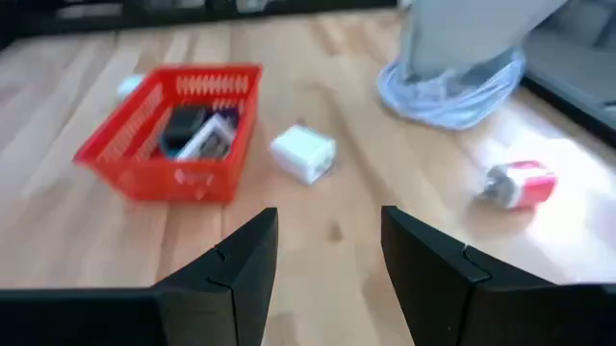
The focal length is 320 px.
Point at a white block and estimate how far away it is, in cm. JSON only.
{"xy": [305, 152], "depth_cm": 26.2}
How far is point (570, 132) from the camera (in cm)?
31.6
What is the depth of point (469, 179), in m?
0.272
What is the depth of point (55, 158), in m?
0.308
